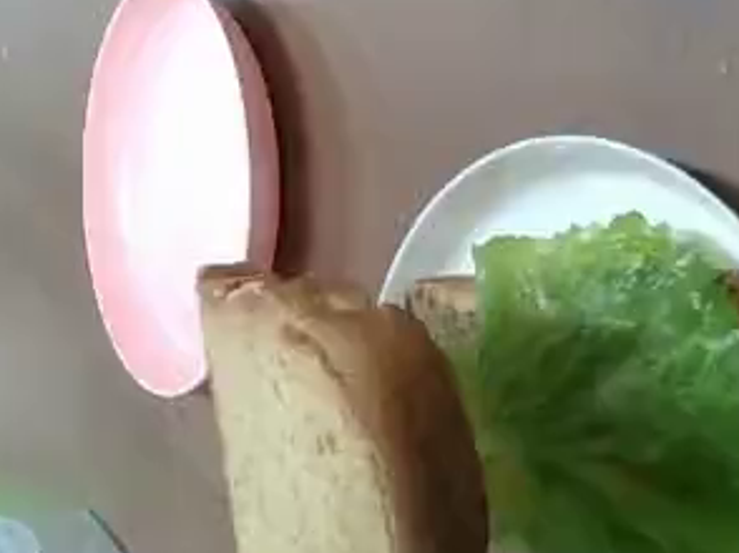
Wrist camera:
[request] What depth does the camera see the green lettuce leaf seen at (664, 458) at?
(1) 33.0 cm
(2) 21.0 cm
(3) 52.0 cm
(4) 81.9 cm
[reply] 2
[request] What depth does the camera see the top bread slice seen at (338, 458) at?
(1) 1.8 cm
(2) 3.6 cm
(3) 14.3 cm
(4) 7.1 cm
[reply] 3
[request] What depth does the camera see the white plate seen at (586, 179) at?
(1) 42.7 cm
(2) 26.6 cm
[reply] 2
